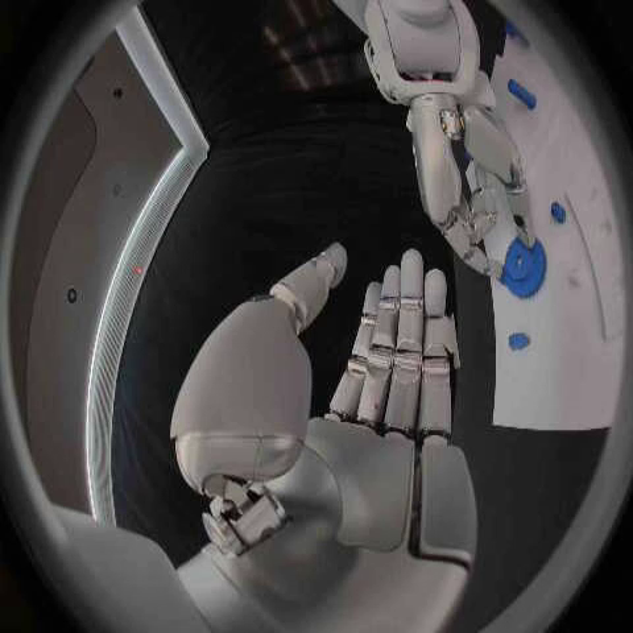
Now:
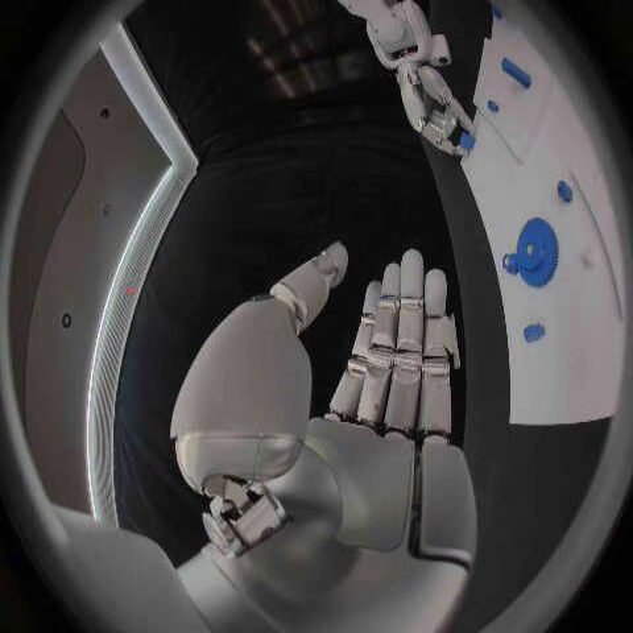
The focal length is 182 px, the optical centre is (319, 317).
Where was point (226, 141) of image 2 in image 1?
[237, 129]
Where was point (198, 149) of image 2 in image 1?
[209, 134]
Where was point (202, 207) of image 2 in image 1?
[211, 192]
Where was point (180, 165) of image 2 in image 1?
[191, 149]
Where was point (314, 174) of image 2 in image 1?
[323, 168]
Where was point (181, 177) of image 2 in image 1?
[191, 161]
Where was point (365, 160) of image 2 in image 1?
[375, 158]
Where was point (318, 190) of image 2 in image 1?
[326, 184]
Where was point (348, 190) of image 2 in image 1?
[356, 187]
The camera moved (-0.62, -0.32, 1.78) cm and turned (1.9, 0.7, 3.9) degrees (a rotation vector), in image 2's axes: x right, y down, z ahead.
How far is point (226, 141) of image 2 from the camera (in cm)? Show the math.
In image 1: (237, 129)
Lens distortion: too large to triangulate
Depth by eye ≈ 103.5 cm
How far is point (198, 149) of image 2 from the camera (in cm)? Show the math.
In image 1: (209, 134)
Lens distortion: too large to triangulate
Depth by eye ≈ 100.5 cm
